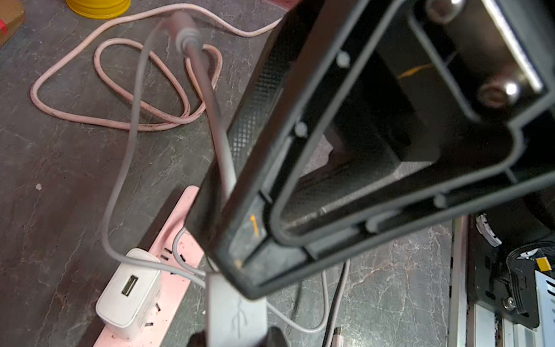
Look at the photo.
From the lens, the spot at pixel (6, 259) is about 26.8 cm away.
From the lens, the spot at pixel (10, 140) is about 32.0 cm away.
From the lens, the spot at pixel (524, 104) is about 7.3 cm away.
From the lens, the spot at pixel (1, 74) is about 35.5 cm away.
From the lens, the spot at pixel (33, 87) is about 35.0 cm away.
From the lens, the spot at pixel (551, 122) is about 7.4 cm away.
